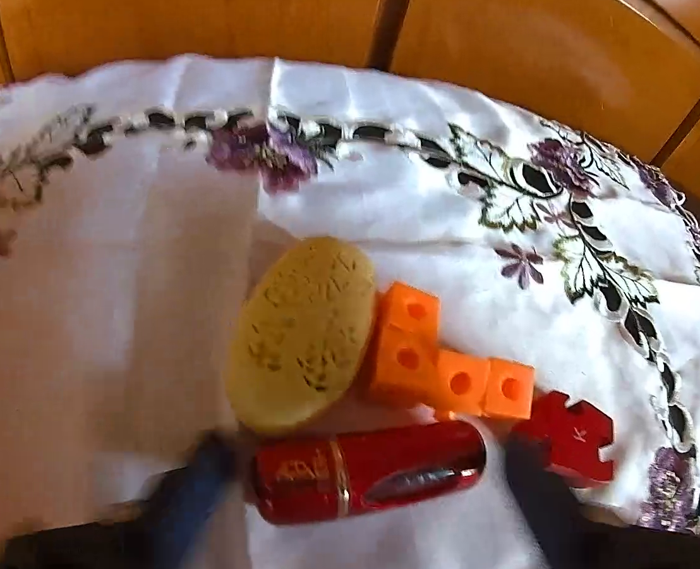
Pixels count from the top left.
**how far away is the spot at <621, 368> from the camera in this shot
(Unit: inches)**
I'd estimate 6in.

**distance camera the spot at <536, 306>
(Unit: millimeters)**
About 173mm from the camera.

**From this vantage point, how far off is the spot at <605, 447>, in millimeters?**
Maybe 137mm.

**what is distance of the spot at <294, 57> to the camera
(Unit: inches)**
Roughly 12in from the viewpoint.

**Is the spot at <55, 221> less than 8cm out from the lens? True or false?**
false

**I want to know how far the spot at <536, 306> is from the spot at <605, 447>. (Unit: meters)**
0.08m

